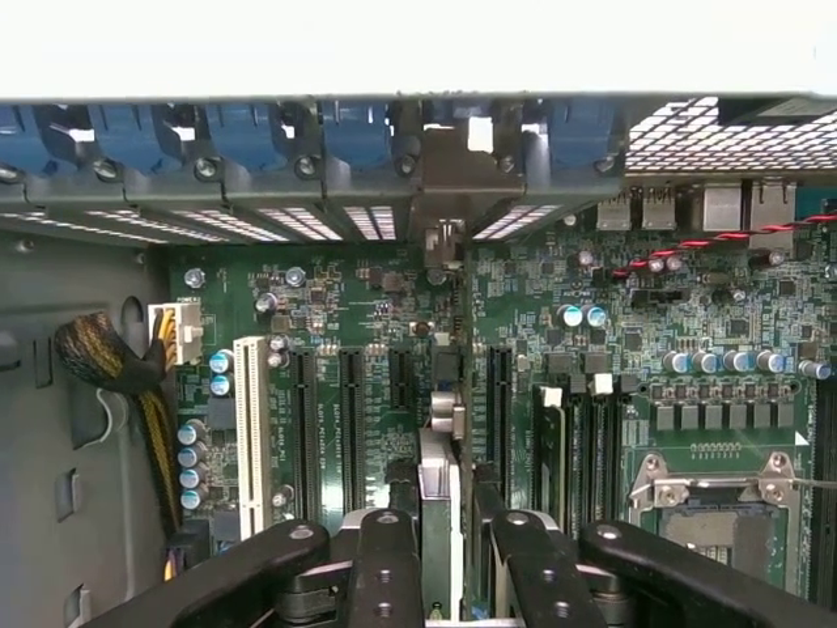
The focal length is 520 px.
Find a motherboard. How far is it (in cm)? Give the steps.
Position in the image: (644, 395)
Opposite edges: (177, 379), (814, 411)
Apparent span = sqrt((814 - 177)^2 + (411 - 379)^2) = 638 px
Real span ≈ 27.3 cm
Depth = focal length * real span / apparent span = 520 * 27.3 / 638 = 22.3 cm
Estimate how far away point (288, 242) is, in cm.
20.8
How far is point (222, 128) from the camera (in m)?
0.090
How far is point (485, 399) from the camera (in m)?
0.216
